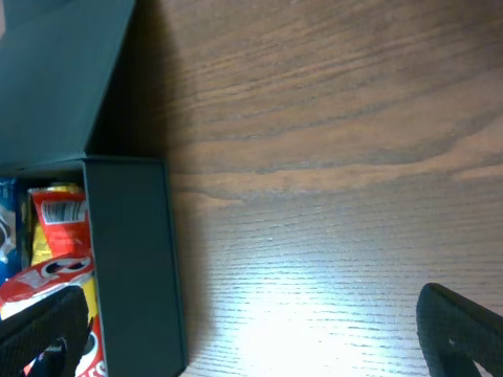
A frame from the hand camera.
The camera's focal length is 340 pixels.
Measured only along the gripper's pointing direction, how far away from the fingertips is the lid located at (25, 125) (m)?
0.186
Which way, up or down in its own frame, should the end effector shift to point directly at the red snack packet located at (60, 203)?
down
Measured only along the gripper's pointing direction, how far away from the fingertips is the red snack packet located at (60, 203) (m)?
0.174
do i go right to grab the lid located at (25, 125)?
Nope
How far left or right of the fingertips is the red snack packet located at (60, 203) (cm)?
left: 15.4
